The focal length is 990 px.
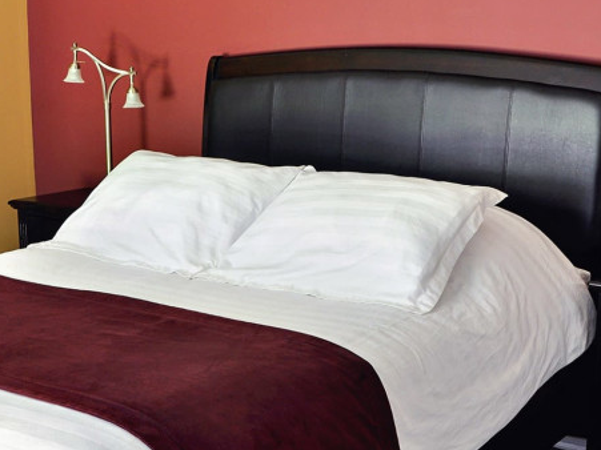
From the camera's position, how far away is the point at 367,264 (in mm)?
2415

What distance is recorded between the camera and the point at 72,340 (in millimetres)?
2041

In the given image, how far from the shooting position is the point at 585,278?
8.87 feet

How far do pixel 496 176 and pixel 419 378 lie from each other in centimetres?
104

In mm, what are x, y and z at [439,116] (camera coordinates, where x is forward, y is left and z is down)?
(3013, -417, -326)

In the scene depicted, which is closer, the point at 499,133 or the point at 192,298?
the point at 192,298

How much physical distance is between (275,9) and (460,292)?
146 cm

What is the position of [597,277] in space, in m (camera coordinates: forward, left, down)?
(2.62, -0.78, 0.14)

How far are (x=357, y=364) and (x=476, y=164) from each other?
1.17 metres

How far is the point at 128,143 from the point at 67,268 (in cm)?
128

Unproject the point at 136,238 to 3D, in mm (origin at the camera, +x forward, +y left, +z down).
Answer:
(2803, 463, 40)

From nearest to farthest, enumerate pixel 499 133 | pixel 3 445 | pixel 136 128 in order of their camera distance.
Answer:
pixel 3 445 < pixel 499 133 < pixel 136 128

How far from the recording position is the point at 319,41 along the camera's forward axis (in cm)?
335

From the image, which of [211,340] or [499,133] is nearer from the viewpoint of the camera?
[211,340]

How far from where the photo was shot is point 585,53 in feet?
9.41

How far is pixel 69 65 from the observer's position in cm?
403

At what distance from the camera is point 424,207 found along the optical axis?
250 centimetres

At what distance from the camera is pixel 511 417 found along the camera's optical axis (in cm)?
234

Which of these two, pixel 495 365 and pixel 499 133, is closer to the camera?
pixel 495 365

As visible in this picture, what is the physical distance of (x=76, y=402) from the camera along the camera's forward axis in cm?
167

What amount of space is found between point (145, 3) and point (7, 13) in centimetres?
69

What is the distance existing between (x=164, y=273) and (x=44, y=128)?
5.68 feet

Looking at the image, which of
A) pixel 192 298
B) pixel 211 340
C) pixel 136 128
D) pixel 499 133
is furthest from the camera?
pixel 136 128
